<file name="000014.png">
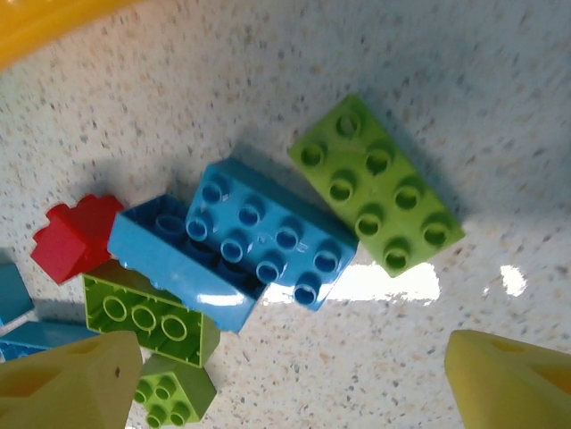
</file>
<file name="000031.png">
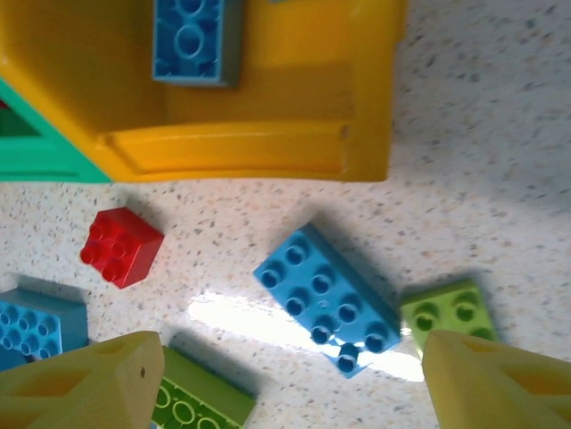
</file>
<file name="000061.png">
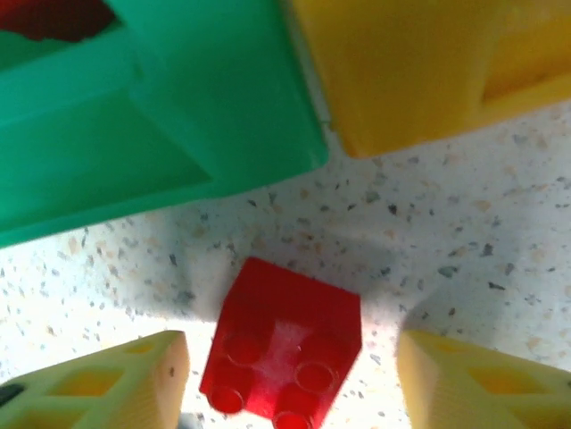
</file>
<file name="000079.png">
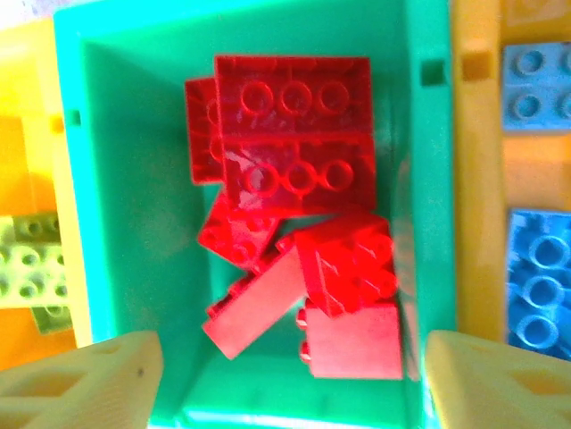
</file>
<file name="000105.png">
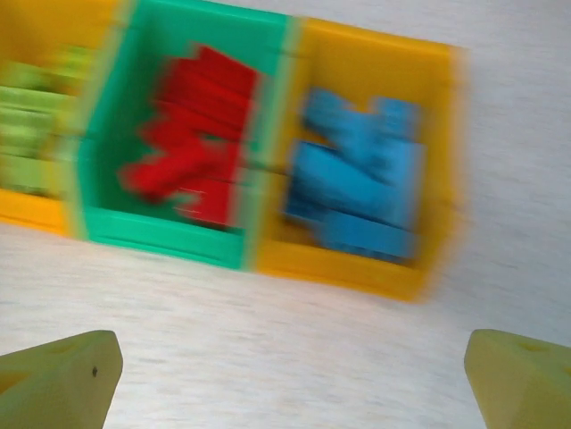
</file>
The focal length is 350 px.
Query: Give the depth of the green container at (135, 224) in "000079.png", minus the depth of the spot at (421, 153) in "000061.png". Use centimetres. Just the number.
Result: 5.6
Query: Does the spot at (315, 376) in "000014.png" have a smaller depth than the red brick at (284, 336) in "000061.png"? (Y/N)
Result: N.
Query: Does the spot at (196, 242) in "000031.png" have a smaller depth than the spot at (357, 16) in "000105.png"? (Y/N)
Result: Y.
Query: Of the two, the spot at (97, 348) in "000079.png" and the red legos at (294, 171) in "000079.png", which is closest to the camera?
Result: spot at (97, 348) in "000079.png"
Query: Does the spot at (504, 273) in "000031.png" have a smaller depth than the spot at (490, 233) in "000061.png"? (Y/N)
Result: N.
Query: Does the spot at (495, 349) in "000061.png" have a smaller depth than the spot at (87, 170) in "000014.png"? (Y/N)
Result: Y.
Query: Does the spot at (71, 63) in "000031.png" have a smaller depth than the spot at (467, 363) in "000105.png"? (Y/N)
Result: N.
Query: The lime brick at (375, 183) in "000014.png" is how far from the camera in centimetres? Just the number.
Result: 12.3
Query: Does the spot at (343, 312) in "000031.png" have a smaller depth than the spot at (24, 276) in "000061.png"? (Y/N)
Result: N.
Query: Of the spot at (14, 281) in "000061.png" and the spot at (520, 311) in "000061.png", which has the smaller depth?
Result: spot at (520, 311) in "000061.png"
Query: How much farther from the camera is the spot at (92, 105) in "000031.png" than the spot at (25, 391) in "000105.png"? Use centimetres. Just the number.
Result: 7.0
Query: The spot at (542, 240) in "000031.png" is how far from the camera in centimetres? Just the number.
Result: 13.8
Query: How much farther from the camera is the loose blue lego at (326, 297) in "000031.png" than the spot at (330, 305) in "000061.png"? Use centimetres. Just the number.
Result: 6.7
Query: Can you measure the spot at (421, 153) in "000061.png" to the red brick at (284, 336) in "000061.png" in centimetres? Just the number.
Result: 5.0
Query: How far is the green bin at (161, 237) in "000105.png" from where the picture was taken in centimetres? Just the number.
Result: 23.2
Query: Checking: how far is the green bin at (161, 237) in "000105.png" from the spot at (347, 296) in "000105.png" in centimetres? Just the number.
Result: 14.3
